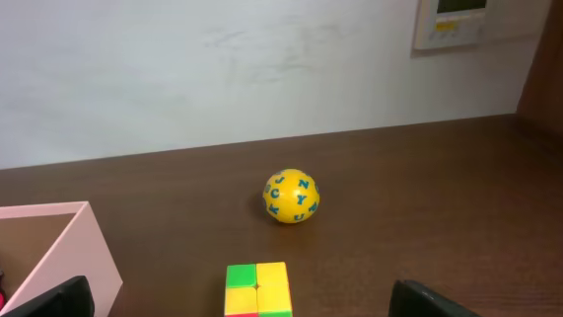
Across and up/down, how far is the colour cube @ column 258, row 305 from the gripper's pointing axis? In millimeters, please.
Go 9 mm right and 111 mm down.

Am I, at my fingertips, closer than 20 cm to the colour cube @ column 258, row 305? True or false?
True

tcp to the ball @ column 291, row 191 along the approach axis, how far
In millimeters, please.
About 246 mm, forward only.

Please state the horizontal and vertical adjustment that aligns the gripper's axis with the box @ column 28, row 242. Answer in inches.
Go 8.2 in left and 4.4 in down.

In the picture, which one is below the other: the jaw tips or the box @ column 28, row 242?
In the picture, the jaw tips are below the box @ column 28, row 242.

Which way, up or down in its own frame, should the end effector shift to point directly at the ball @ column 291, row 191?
Shift down.

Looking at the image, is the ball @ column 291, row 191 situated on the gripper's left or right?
Going by the photo, right.

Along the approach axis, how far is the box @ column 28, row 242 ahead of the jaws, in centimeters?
Estimated 17.6 cm.

